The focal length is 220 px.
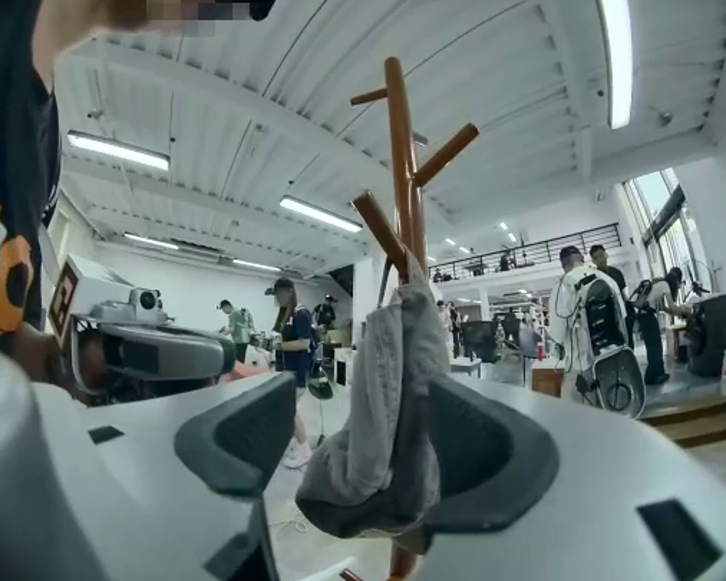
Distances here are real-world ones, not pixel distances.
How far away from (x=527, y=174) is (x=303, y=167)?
8.662 ft

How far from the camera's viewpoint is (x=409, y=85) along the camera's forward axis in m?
1.157

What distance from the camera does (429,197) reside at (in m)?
2.645

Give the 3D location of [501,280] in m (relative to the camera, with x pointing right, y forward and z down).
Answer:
(4.225, 5.943, -0.233)

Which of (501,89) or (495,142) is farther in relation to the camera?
(495,142)

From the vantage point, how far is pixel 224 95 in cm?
105.8

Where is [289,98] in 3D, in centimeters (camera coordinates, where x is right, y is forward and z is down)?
(-59.4, 126.5, -148.5)

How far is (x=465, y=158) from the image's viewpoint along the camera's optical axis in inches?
74.49

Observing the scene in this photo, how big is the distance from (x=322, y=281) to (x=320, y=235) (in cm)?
125.8

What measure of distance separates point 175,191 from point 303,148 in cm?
206.3

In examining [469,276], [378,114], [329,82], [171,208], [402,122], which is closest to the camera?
[402,122]

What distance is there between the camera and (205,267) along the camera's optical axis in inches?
174.46

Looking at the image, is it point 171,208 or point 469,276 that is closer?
point 171,208

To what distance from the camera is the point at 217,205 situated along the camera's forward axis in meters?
2.678

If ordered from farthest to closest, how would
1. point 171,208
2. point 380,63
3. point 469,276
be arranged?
point 469,276 → point 171,208 → point 380,63

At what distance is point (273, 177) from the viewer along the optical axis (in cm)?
226.3

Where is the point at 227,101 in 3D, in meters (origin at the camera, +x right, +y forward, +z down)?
(-1.032, 1.102, -1.378)

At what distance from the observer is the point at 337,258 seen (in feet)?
14.707

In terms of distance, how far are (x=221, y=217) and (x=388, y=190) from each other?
290.1 cm

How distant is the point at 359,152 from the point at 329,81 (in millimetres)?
778

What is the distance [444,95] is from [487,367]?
3.165 metres

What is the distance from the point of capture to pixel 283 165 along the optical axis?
206.8 centimetres
